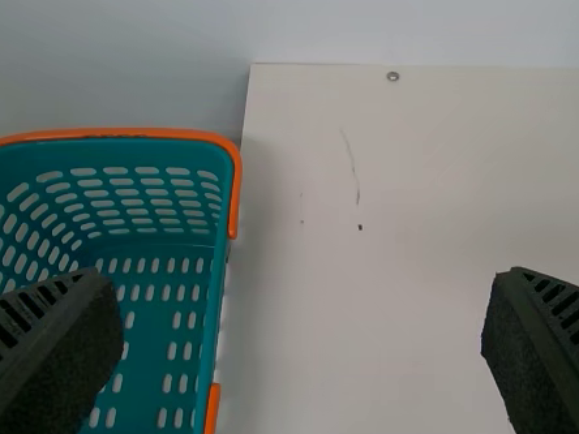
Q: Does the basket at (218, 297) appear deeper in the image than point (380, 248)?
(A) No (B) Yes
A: A
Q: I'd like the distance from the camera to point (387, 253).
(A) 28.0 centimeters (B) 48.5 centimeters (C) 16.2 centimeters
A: B
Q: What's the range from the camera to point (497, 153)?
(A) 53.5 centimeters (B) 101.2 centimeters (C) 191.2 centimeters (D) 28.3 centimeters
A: A
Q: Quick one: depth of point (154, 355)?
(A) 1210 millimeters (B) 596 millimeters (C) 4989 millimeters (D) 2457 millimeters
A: B
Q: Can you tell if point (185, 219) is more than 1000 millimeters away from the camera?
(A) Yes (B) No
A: B
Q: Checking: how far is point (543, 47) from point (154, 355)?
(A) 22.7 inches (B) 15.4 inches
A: A
